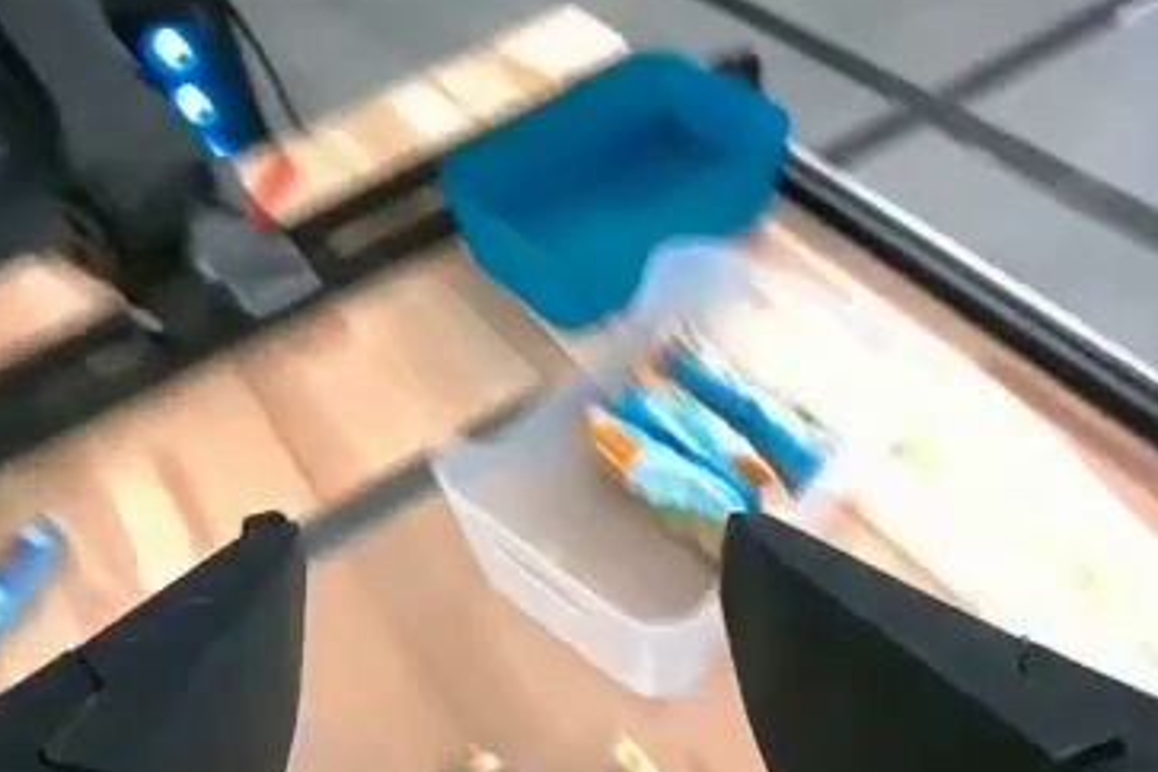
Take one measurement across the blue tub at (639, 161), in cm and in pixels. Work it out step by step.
Real size ~ 20.1 cm
Opposite edges: (477, 263), (774, 102)
Size in the image = sqrt((774 - 477)**2 + (263 - 102)**2) = 338 px
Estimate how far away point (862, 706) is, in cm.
7.9
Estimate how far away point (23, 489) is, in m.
0.61
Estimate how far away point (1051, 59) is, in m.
2.06
